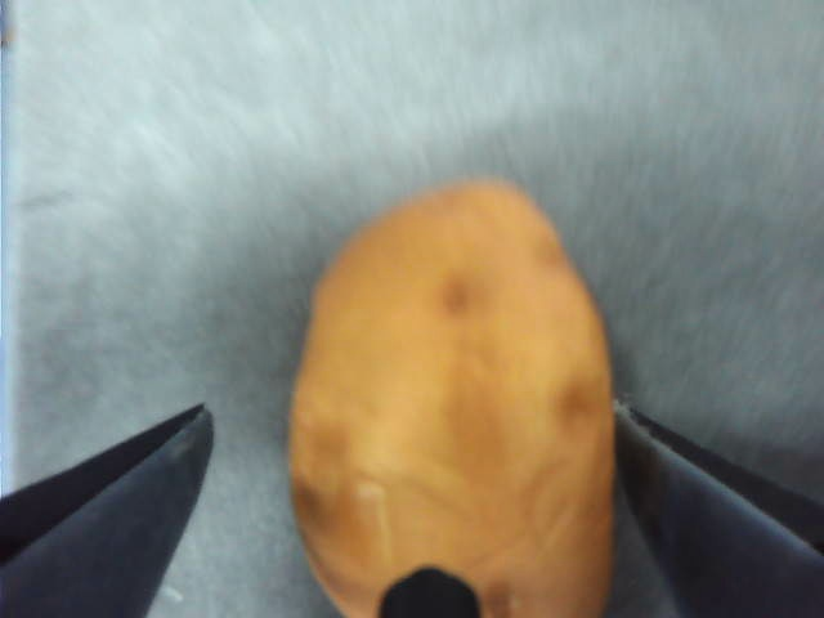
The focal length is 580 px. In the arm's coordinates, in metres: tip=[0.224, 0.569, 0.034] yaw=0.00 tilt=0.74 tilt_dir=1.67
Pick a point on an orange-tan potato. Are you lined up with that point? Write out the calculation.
Orange-tan potato: pixel (452, 413)
Spot straight below the gripper: (421, 419)
Offset right in the picture ~ 0.009 m
Offset up in the picture ~ -0.007 m
Picture right, in the arm's axes = (cos(yaw), sin(yaw)) = (cos(0.00), sin(0.00)) = (1.000, 0.000)
Picture up, in the arm's axes = (-sin(yaw), cos(yaw)) = (0.000, 1.000)
Move = offset right * picture right + offset up * picture up = 0.009 * (1.000, 0.000) + (-0.007) * (0.000, 1.000) = (0.009, -0.007) m
Goal = tip + move = (0.224, 0.569) + (0.009, -0.007) = (0.233, 0.562) m
Distance to move = sqrt(0.009**2 + (-0.007)**2) = 0.011 m
Lined up (within 0.02 m)? 0.011 < 0.02, so yes
